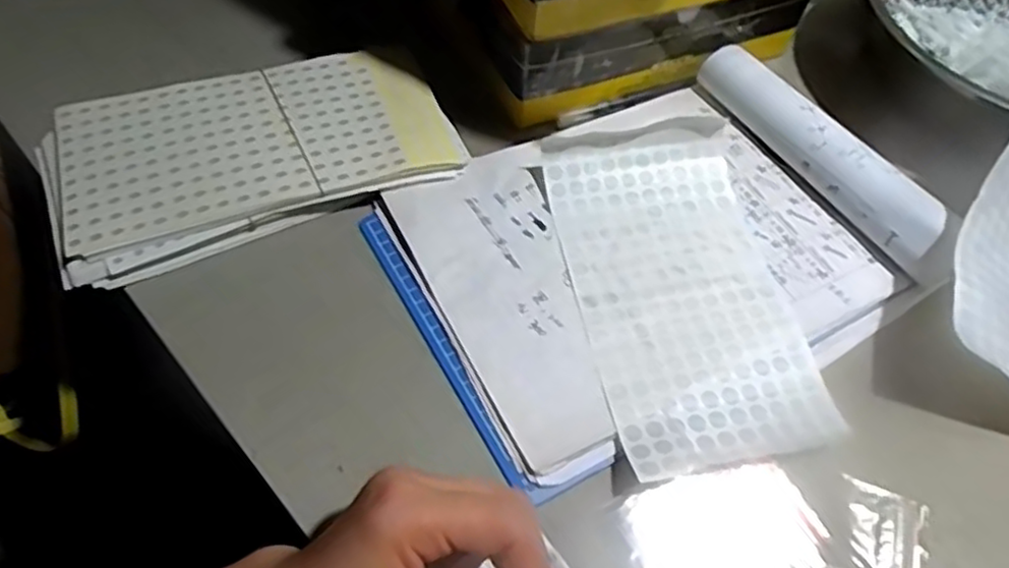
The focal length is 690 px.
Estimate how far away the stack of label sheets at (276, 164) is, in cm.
45.5
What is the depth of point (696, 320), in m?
0.411
